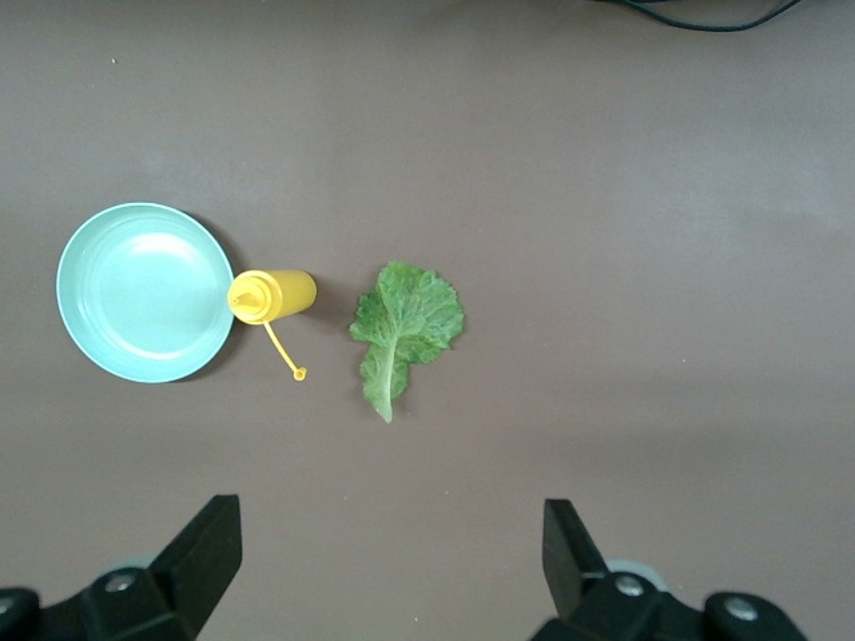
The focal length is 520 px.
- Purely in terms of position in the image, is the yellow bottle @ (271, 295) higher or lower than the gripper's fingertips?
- higher
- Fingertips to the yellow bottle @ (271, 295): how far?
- approximately 31.6 centimeters
